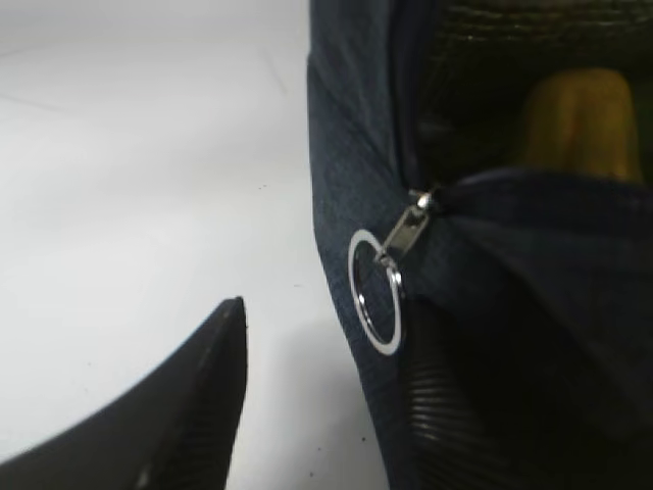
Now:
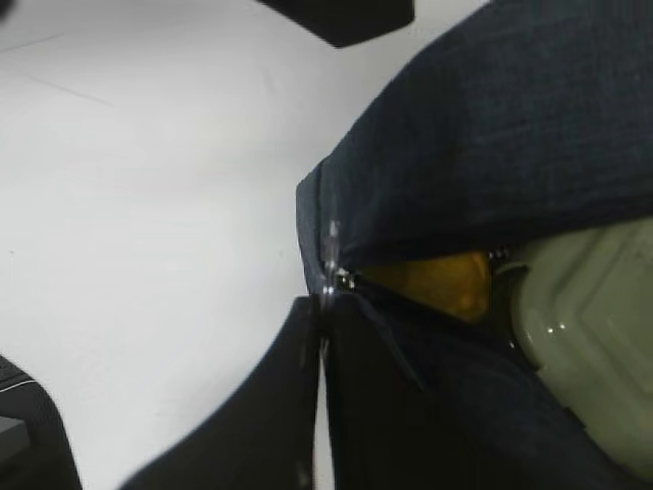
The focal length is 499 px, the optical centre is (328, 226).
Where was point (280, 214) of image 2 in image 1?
[284, 228]
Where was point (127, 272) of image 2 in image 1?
[58, 315]
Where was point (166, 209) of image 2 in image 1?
[126, 229]
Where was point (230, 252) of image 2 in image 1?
[210, 282]
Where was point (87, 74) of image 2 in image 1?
[48, 83]
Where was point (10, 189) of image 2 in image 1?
out of view
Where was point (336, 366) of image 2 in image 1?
on the gripper
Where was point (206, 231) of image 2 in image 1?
[179, 254]
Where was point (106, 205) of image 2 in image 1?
[45, 228]
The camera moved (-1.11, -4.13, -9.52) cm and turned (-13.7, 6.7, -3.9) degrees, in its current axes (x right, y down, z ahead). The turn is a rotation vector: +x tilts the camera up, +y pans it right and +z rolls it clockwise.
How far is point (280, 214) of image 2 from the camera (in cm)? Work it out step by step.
Same point in image 1: (284, 228)
Lens distortion: small
With the camera's turn undone = (284, 228) rotated by (13.7, -6.7, 3.9) degrees = (226, 100)
Shift in y = 100 − 214 = -114 px
Pixels from centre = 100 − 226 = -126 px
Depth = (focal length × move down − pixels from centre × move ahead) ÷ shift = (499 × (-4.13) − (-126) × (-9.52)) ÷ (-114) = (-2060.87 − 1199.52) ÷ (-114) = -3260.39 ÷ (-114) = 28.6 cm
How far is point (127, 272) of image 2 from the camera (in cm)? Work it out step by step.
Same point in image 1: (58, 315)
Lens distortion: small
With the camera's turn undone = (58, 315) rotated by (13.7, -6.7, 3.9) degrees = (-22, 175)
Shift in x = -22 − 127 = -149 px
Pixels from centre = -22 − 328 = -350 px
Depth = (focal length × move right − pixels from centre × move ahead) ÷ shift = (499 × (-1.11) − (-350) × (-9.52)) ÷ (-149) = (-553.89 − 3332) ÷ (-149) = -3885.89 ÷ (-149) = 26.1 cm
